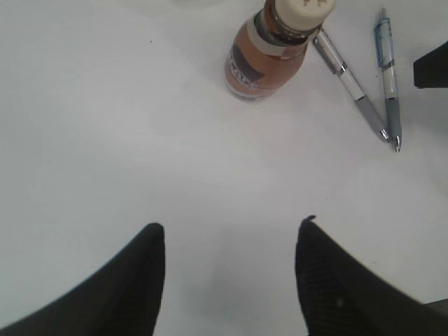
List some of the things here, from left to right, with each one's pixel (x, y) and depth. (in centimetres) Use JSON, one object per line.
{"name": "brown spice bottle", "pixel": [271, 47], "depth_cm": 23.2}
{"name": "silver pen", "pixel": [322, 42], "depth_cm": 35.3}
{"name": "silver pen", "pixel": [384, 49], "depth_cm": 36.4}

